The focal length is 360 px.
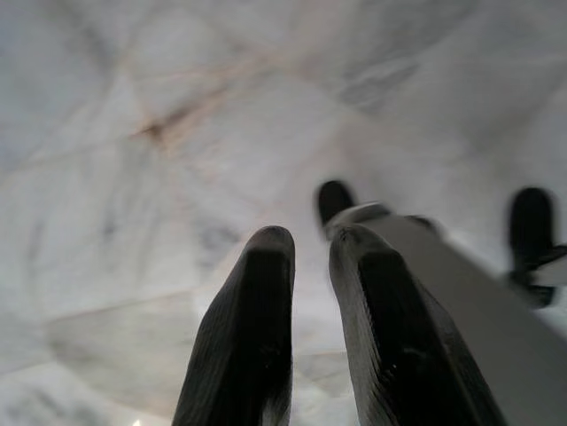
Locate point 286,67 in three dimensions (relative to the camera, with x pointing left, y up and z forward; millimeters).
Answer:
(-1, 262, 653)

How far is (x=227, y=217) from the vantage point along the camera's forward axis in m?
0.69

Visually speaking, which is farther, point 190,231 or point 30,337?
point 30,337

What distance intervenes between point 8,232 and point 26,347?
27.0 cm

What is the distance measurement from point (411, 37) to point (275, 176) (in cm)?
34.1

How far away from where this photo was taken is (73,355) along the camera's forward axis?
81.8 centimetres

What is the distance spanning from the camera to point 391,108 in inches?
25.12

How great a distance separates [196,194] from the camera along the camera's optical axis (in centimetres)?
69.2

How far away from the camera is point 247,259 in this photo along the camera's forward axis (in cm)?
7.4

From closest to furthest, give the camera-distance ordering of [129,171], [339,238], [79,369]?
[339,238] < [129,171] < [79,369]

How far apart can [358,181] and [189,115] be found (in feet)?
1.12

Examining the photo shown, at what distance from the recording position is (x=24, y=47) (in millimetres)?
842

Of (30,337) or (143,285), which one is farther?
(30,337)

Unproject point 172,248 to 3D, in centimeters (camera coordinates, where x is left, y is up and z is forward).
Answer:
(22.5, -7.4, 71.2)

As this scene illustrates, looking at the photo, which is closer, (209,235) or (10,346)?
(209,235)

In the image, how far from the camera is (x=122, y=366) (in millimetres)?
795

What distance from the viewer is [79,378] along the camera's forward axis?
2.696ft

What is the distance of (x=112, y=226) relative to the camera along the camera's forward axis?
2.428 ft

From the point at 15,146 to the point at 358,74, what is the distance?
0.78 metres

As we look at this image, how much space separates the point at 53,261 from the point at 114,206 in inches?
8.52

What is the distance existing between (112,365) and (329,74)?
0.77 metres

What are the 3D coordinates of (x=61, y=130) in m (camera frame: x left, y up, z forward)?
(0.497, 0.178, 0.793)

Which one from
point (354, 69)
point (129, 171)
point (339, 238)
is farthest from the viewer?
point (129, 171)
